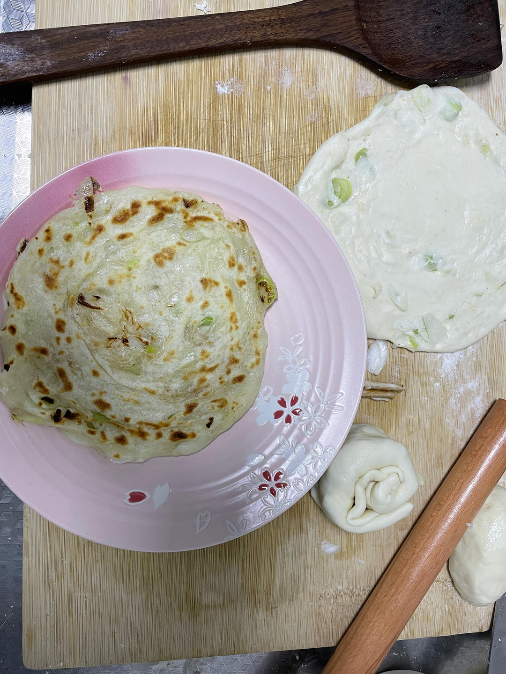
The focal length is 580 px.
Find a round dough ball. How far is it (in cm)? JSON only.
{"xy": [368, 482], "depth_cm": 37.8}
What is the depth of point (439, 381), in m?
0.40
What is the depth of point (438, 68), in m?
0.38
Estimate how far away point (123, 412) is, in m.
0.33
